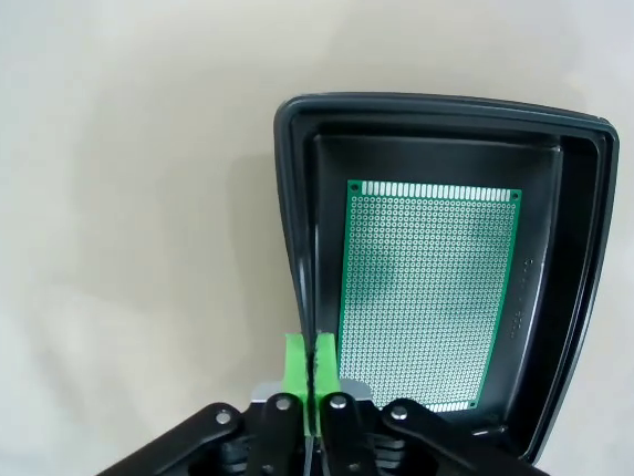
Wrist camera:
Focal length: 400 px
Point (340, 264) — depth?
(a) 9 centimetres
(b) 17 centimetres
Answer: b
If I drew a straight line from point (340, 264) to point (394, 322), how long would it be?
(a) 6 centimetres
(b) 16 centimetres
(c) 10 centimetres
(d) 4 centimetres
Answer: d
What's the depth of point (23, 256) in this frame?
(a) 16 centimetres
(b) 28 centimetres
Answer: a
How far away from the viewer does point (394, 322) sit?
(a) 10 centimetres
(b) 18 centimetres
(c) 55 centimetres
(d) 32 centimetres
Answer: b
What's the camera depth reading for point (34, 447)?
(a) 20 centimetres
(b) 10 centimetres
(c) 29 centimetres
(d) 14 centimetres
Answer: a
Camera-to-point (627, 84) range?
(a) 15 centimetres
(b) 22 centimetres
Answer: a
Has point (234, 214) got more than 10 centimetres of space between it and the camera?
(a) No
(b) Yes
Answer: b
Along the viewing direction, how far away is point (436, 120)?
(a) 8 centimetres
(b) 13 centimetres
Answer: b
